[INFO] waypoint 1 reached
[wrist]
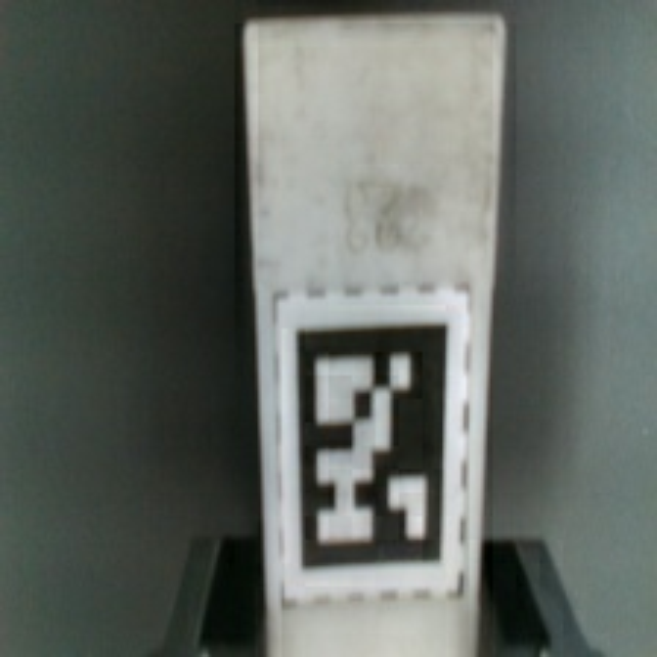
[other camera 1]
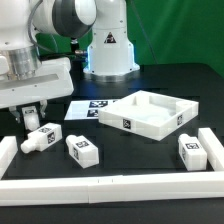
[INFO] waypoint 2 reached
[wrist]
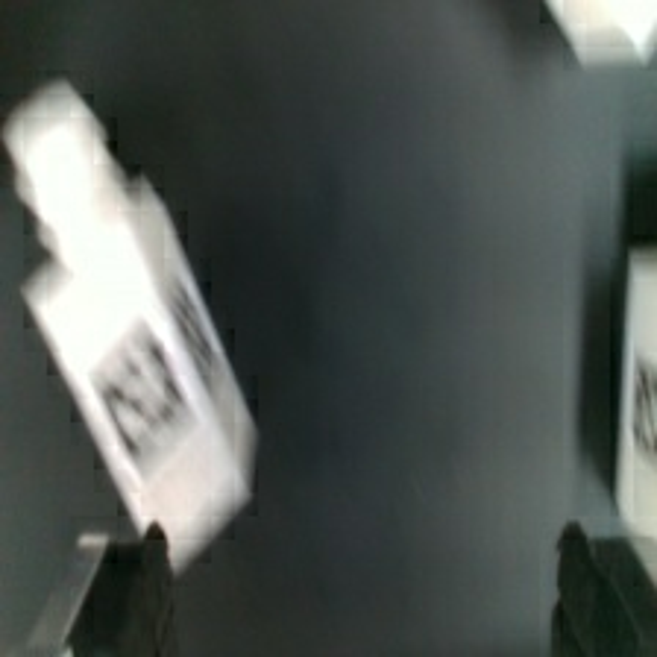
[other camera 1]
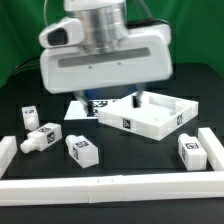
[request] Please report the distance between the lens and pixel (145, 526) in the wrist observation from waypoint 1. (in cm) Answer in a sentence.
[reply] Pixel (145, 526) in the wrist observation from waypoint 1 appears at a camera distance of 10.0 cm.
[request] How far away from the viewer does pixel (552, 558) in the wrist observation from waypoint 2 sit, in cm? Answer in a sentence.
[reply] Pixel (552, 558) in the wrist observation from waypoint 2 has a depth from the camera of 19.5 cm.
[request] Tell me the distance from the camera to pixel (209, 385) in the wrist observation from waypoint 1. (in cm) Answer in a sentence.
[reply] From the lens, pixel (209, 385) in the wrist observation from waypoint 1 is about 9.6 cm away.
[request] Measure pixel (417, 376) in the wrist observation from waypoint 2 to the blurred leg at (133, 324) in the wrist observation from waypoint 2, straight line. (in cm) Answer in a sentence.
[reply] From pixel (417, 376) in the wrist observation from waypoint 2 to the blurred leg at (133, 324) in the wrist observation from waypoint 2 it is 10.2 cm.
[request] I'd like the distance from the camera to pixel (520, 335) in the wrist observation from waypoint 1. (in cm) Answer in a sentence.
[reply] The distance from the camera to pixel (520, 335) in the wrist observation from waypoint 1 comes out to 9.8 cm.
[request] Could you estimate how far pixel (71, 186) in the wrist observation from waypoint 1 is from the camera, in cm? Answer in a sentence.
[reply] Judging by eye, pixel (71, 186) in the wrist observation from waypoint 1 is 8.9 cm from the camera.
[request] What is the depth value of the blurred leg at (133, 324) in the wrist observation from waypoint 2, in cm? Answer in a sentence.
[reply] The range from the camera to the blurred leg at (133, 324) in the wrist observation from waypoint 2 is 13.6 cm.
